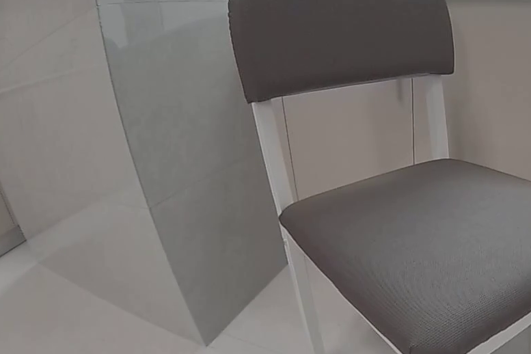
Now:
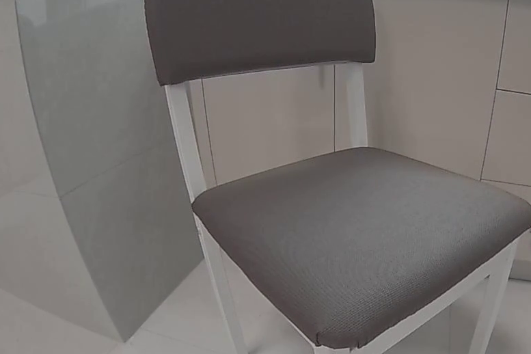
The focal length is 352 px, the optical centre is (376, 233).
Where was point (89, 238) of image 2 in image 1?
[176, 247]
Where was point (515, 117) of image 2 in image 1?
out of view
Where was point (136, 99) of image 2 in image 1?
[221, 115]
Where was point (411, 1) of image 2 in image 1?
[485, 10]
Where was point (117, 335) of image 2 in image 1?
[199, 338]
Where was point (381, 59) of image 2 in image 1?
[459, 70]
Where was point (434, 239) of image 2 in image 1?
[524, 252]
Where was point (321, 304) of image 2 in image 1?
[413, 317]
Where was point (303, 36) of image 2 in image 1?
[383, 51]
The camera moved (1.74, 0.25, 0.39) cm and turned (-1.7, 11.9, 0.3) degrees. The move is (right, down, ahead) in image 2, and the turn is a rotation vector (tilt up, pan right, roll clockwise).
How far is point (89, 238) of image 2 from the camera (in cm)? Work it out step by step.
Same point in image 1: (176, 247)
Lens distortion: too large to triangulate
Depth ≈ 61.5 cm
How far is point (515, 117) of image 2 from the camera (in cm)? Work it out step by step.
Same point in image 1: out of view, so can't triangulate
Depth ≈ 76.4 cm
